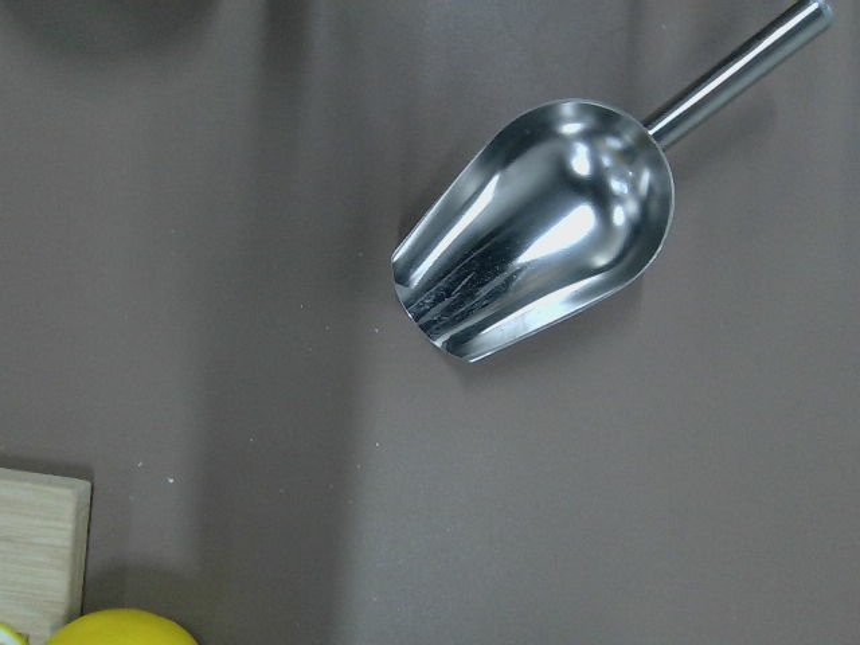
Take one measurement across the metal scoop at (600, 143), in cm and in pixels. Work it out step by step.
True span ≈ 7.9 cm
Edges: (557, 100), (672, 215)
Span in the image = √((672 - 557)² + (215 - 100)²) = 163 px
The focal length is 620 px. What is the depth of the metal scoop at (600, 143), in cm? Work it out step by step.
Distance = focal length · true span / span in the image = 620 · 7.9 / 163 = 30.0 cm
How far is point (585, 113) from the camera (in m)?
0.31
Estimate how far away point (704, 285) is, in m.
0.34
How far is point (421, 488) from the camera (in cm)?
34.6
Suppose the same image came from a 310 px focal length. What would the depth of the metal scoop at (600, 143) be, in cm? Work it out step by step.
Distance = focal length · true span / span in the image = 310 · 7.9 / 163 = 15.0 cm
